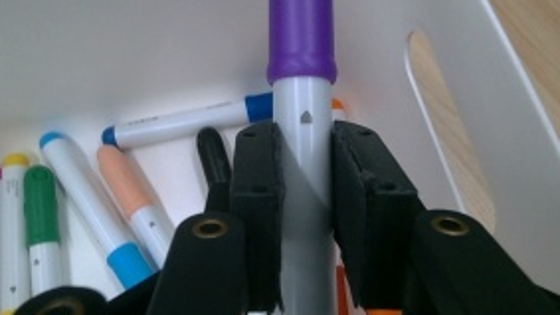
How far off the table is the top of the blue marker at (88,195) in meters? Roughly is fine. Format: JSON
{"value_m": 0.02}
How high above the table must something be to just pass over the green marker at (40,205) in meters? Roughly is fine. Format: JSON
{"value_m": 0.02}
